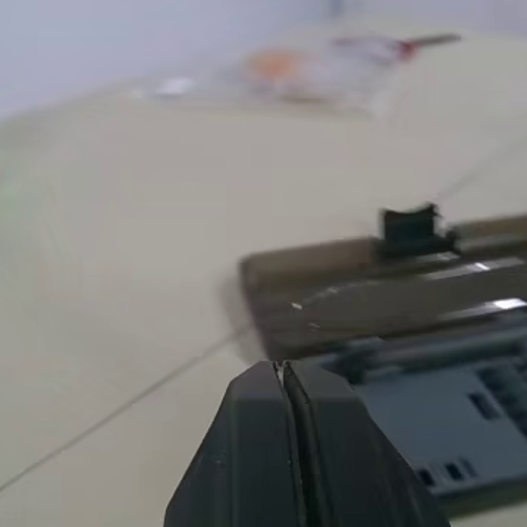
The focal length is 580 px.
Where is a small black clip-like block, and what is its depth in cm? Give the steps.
Pixel: (410, 231)
Endpoints: (413, 212), (419, 255)
Size in the image = √((419 - 413)² + (255 - 212)²) = 43 px
Real size ≈ 2.4 cm
Distance from the camera = focal length · real size / size in the image = 580 · 2.4 / 43 = 32.4 cm
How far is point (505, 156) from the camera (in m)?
0.434
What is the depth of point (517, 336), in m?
0.243
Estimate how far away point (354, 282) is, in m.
0.310
